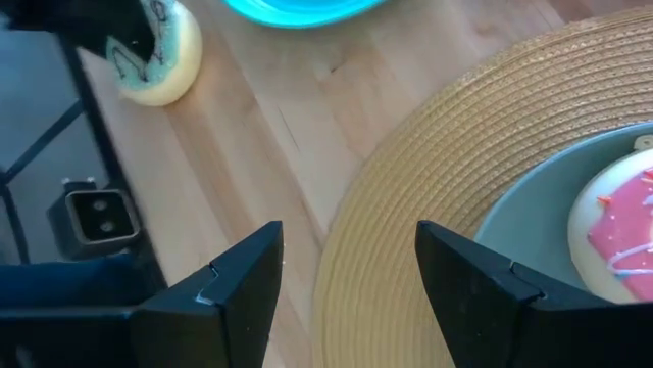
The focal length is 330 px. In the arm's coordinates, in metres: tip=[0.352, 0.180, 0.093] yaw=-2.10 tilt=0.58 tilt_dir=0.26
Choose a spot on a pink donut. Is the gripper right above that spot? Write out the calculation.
Pink donut: pixel (622, 230)
Going straight down, the gripper lands at: (412, 219)
Offset right in the picture ≈ 0.091 m
Offset up in the picture ≈ 0.000 m
Picture right, in the arm's axes = (cos(yaw), sin(yaw)) = (cos(-2.10), sin(-2.10)) = (-0.505, -0.863)
Picture up, in the arm's axes = (-sin(yaw), cos(yaw)) = (0.863, -0.505)
Move = offset right × picture right + offset up × picture up = 0.091 × (-0.505, -0.863) + 0.000 × (0.863, -0.505) = (-0.046, -0.079) m
New position = tip + move = (0.352, 0.180) + (-0.046, -0.079) = (0.306, 0.101) m
Length of the move = √((-0.046)² + (-0.079)²) = 0.091 m
Lined up (within 0.02 m)? 0.091 ≥ 0.02, so no
